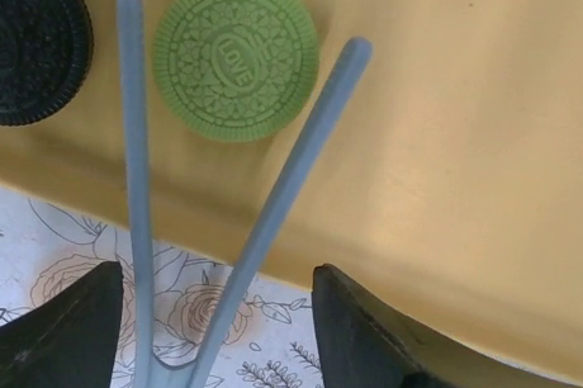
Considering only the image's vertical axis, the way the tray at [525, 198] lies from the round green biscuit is down.
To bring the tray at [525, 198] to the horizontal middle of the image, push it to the left.
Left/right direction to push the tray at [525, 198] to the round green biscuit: left.
